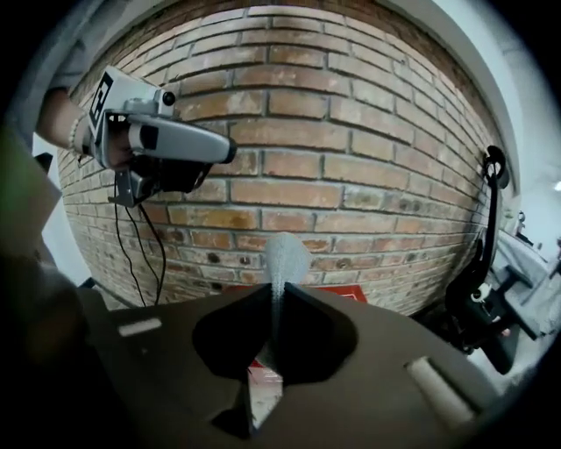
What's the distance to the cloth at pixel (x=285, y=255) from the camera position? 10.2 cm
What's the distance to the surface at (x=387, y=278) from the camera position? 38.0 cm
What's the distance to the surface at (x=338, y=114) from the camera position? 21.2 cm
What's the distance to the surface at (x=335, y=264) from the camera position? 34.3 cm
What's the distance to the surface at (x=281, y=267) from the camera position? 9.6 cm
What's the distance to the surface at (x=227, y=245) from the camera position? 31.7 cm
